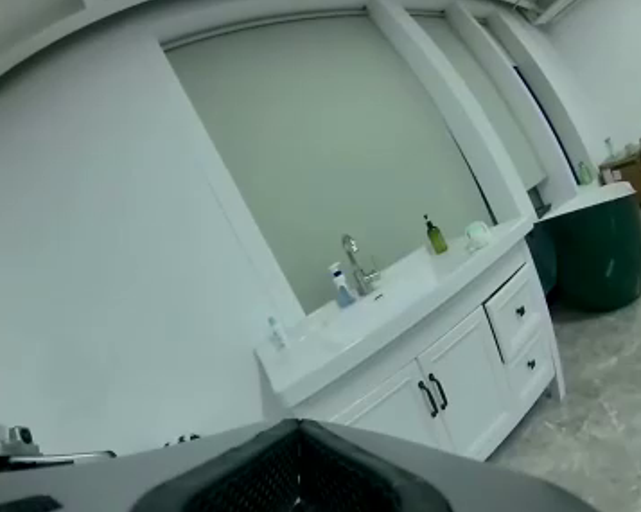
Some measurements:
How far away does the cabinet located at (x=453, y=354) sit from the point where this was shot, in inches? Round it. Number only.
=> 28
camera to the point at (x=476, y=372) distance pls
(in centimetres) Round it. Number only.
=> 72
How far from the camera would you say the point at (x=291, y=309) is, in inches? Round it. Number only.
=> 42
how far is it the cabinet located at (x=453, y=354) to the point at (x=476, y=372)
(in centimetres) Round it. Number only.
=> 13
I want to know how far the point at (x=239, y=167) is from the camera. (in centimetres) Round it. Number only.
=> 130
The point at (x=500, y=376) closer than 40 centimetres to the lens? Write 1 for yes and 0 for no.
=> 0
